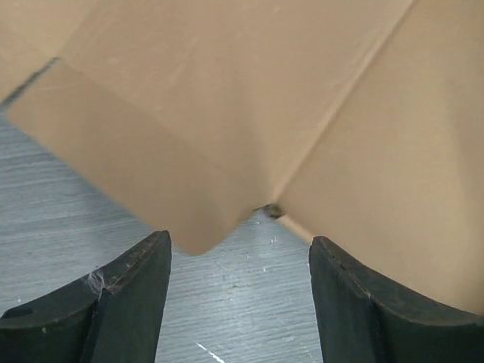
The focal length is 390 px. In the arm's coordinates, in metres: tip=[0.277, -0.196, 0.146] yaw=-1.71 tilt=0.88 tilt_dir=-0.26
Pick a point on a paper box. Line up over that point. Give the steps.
Paper box: pixel (371, 94)
Where the gripper would land: (211, 217)
Offset right in the image: about 0.119 m
Offset up in the image: about 0.091 m
Image right, in the arm's axes = (cos(yaw), sin(yaw)) = (cos(-1.71), sin(-1.71)) = (-0.139, -0.990)
Image up, in the arm's axes = (-sin(yaw), cos(yaw)) = (0.990, -0.139)
Move = offset right * image right + offset up * image up = 0.119 * (-0.139, -0.990) + 0.091 * (0.990, -0.139) = (0.074, -0.130) m
New position = tip + move = (0.277, -0.196) + (0.074, -0.130) = (0.351, -0.326) m
Distance to move = sqrt(0.074^2 + (-0.130)^2) = 0.150 m
Lined up already (within 0.02 m)? 0.150 >= 0.02, so no
